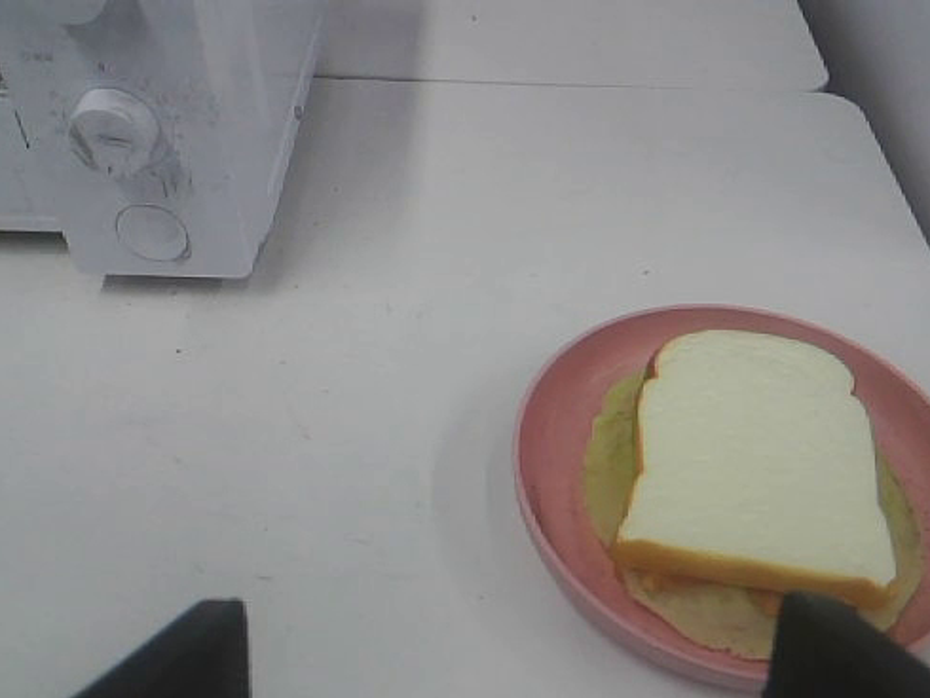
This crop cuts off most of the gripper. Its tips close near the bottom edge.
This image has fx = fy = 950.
Sighting down the gripper, is the round pink plate @ [549, 486] within 2 in of that line? (yes/no) no
Quick one: depth of the round pink plate @ [549, 486]? Give it in inches. Leave out the unit. 17.1
Question for the scene: gripper goes 15 in ahead in its facing direction — is the sandwich @ [746, 456] still beyond it? (yes/no) no
Which way should the end effector shift to line up with the sandwich @ [746, 456], left or right? right
